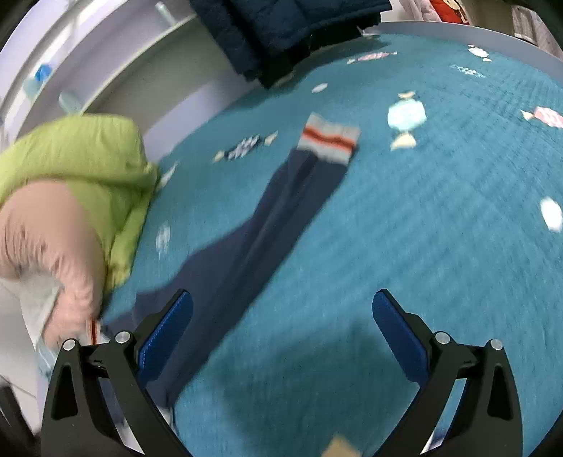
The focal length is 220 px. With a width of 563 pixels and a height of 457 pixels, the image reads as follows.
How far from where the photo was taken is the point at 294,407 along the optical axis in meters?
0.16

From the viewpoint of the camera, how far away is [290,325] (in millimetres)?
221

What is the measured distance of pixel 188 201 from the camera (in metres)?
0.50

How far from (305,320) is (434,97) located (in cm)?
47.6

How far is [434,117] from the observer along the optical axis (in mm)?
294

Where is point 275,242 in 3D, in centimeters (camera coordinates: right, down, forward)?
(-0.7, 1.8, 28.8)

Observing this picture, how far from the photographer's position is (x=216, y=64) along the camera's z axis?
727mm

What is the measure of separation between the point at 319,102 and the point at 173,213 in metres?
0.46

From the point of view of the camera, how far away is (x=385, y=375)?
0.488 feet

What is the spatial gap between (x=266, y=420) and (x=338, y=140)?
0.37m

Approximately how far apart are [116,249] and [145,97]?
655 millimetres

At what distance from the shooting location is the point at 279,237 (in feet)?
0.95

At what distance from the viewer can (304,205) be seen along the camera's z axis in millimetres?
306

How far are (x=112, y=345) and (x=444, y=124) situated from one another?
1.490 feet

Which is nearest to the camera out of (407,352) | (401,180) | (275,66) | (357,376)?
(407,352)

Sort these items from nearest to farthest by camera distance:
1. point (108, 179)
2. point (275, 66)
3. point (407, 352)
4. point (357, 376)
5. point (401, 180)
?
point (407, 352) → point (357, 376) → point (401, 180) → point (108, 179) → point (275, 66)

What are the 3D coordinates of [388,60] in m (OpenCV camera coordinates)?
(0.351, -0.551, 0.526)

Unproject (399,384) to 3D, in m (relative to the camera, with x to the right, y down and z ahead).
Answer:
(0.100, 0.132, 0.137)

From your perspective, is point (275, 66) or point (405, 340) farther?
point (275, 66)

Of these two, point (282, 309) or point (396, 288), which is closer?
point (396, 288)

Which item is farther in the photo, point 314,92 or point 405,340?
point 314,92

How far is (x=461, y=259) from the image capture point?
17.1 centimetres

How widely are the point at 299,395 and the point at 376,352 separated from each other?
82 millimetres
